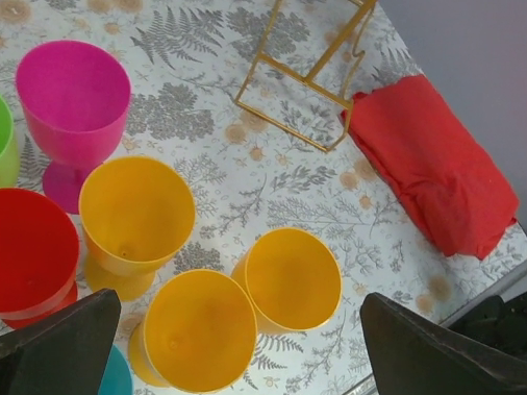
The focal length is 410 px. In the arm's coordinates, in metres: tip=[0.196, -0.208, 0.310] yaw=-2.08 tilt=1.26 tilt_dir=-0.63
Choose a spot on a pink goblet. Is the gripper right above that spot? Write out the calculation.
Pink goblet: at (74, 88)
Spot straight below the gripper: (140, 364)
Error right in the picture: about -0.089 m
Error up in the picture: about 0.221 m
Picture right, in the arm's axes = (cos(yaw), sin(yaw)) = (cos(-2.08), sin(-2.08)) = (-0.487, -0.873)
Picture up, in the arm's axes = (-sin(yaw), cos(yaw)) = (0.873, -0.487)
Move = error right * picture right + error up * picture up = -0.089 * (-0.487, -0.873) + 0.221 * (0.873, -0.487) = (0.236, -0.030) m
Goal = tip + move = (0.196, -0.208) + (0.236, -0.030) = (0.432, -0.238) m
Distance to move = sqrt(0.236^2 + (-0.030)^2) = 0.238 m
Lined up (within 0.02 m)? 0.238 >= 0.02, so no
